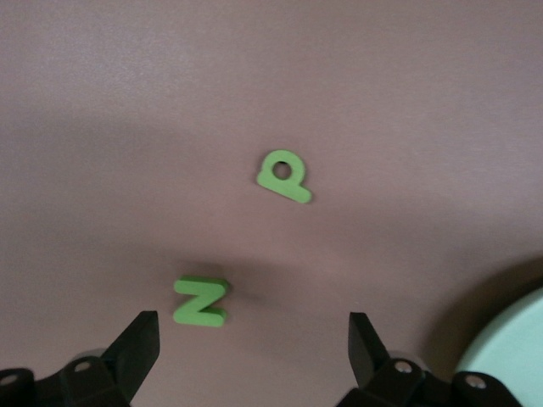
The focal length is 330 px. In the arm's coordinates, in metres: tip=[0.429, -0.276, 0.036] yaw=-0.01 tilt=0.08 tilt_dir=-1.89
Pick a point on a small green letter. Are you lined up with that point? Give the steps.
Small green letter: at (289, 186)
Where the gripper would land: (259, 292)
Error right in the picture ~ 0.019 m
Error up in the picture ~ 0.068 m
Picture right, in the arm's axes = (cos(yaw), sin(yaw)) = (cos(-0.01), sin(-0.01)) = (1.000, -0.010)
Picture up, in the arm's axes = (-sin(yaw), cos(yaw)) = (0.010, 1.000)
Move = error right * picture right + error up * picture up = 0.019 * (1.000, -0.010) + 0.068 * (0.010, 1.000) = (0.020, 0.068) m
New position = tip + move = (0.429, -0.276) + (0.020, 0.068) = (0.449, -0.208) m
Distance to move = sqrt(0.020**2 + 0.068**2) = 0.071 m
Lined up (within 0.02 m)? 0.071 >= 0.02, so no
